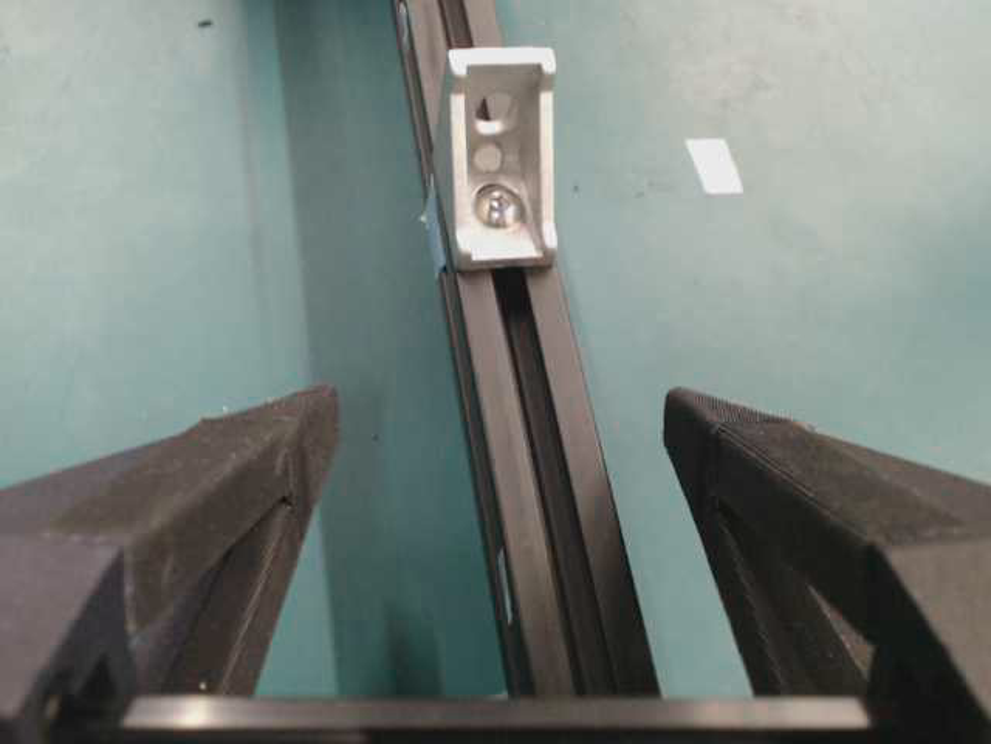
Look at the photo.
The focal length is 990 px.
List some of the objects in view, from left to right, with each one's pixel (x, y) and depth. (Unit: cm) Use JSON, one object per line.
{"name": "silver metal bracket", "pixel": [493, 151], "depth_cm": 18.2}
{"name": "metal screw", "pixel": [496, 206], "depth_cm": 18.1}
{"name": "black aluminum profile", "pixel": [564, 594], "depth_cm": 14.8}

